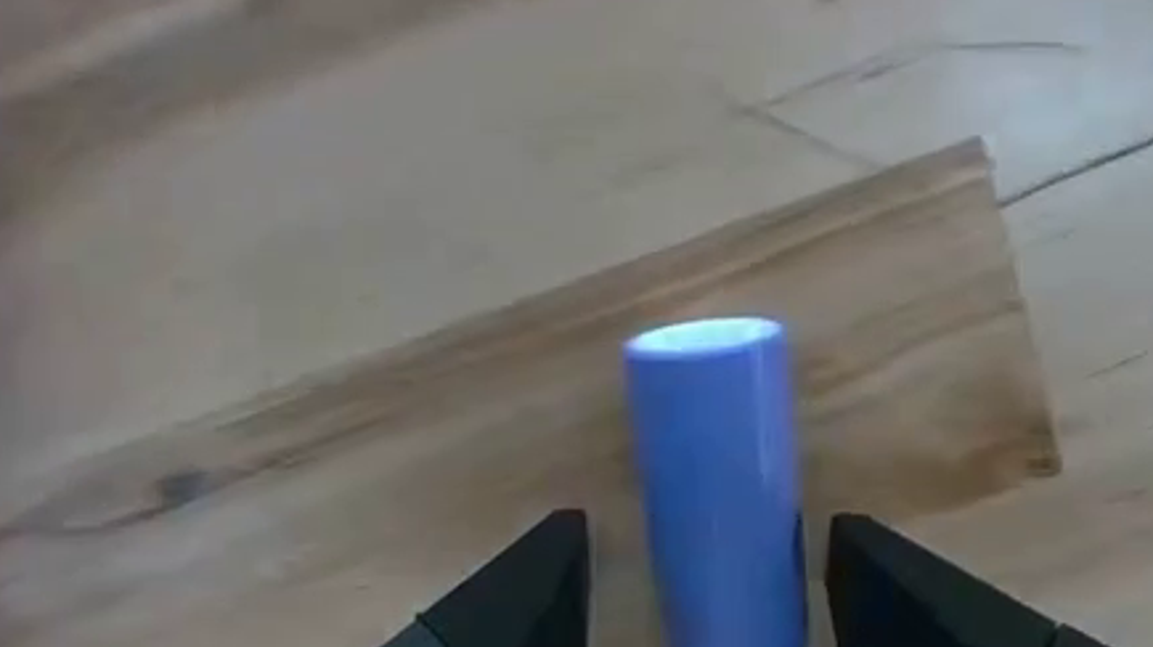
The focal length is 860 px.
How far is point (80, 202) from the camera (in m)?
0.099
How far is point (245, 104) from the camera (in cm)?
9.6
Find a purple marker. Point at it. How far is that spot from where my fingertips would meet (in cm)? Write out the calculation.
Where the fingertips would meet: pixel (725, 560), depth ≈ 11.0 cm
Purple marker: pixel (716, 534), depth ≈ 9.4 cm
Ahead = object depth - fingertip depth = 9.4 - 11.0 = -1.6 cm
Right of the fingertips ≈ -0.2 cm
Down from the fingertips ≈ -0.6 cm
Distance = √(ahead² + right² + down²) = √((-1.6)² + (-0.2)² + (-0.6)²) = 1.7 cm
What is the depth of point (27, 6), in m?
0.093
